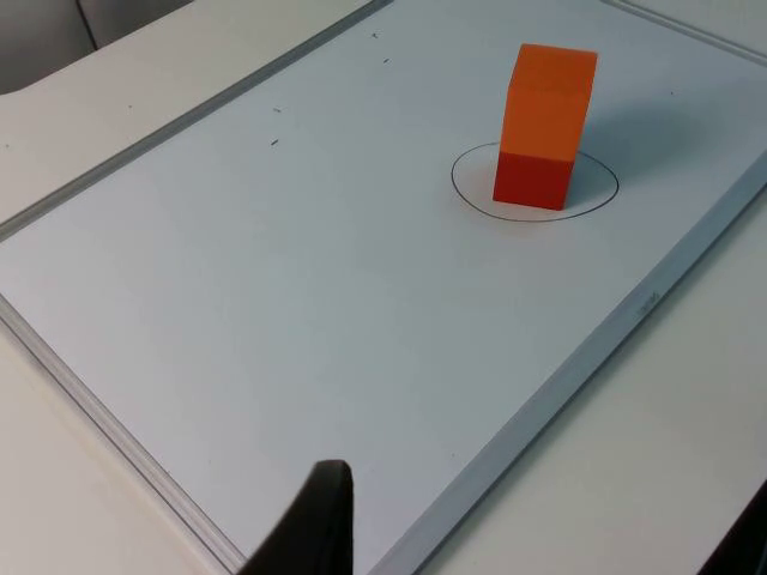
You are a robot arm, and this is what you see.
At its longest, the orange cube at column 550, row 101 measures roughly 10.8 cm.
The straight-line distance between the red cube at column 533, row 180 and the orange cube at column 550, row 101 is 6.7 cm.
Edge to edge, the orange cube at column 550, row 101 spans 5.1 cm.
